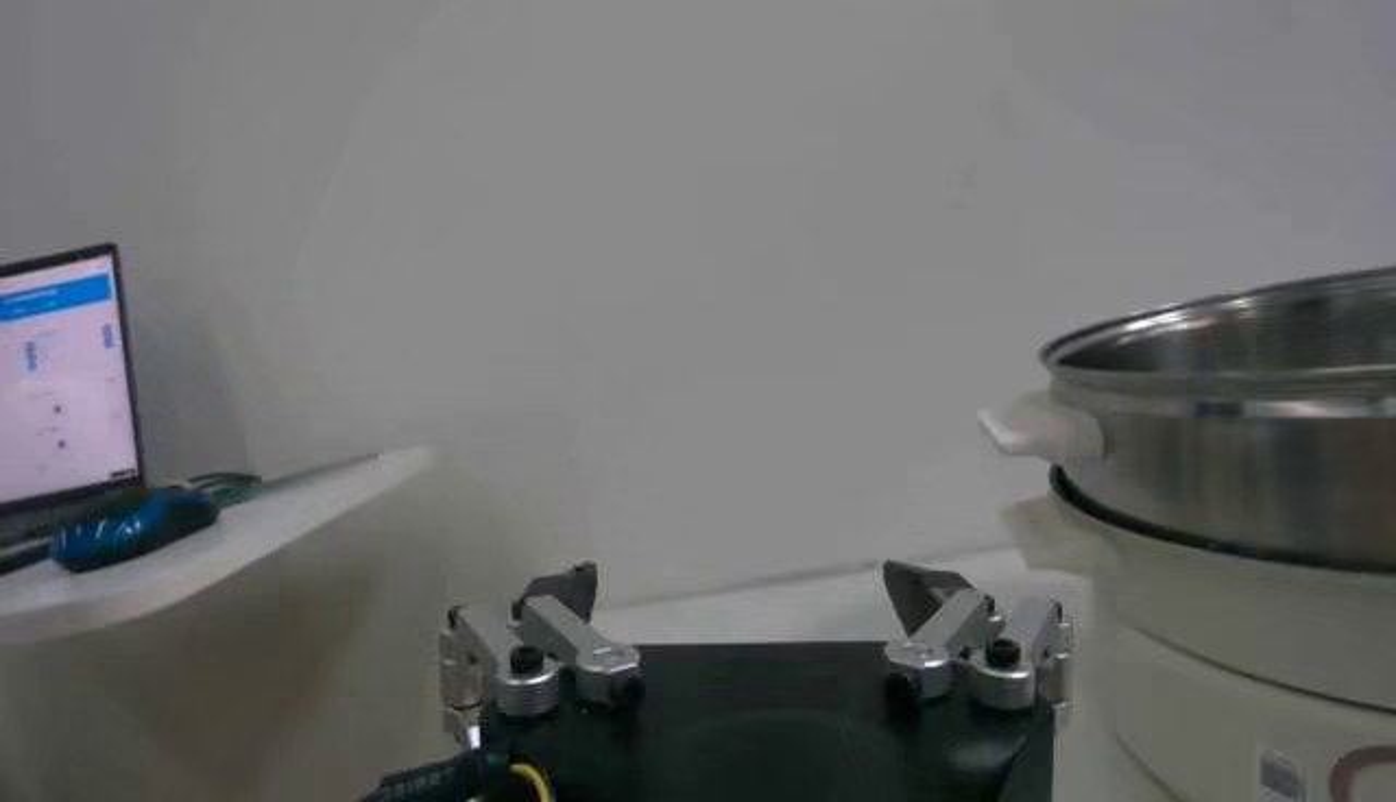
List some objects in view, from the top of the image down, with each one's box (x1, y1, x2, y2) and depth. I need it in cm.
laptop: [0, 244, 146, 547]; 68.5 cm
stainless steel steamer pot: [979, 268, 1396, 571]; 25.6 cm
blue computer mouse: [50, 488, 218, 573]; 42.9 cm
white electric cooker: [1006, 495, 1396, 802]; 29.3 cm

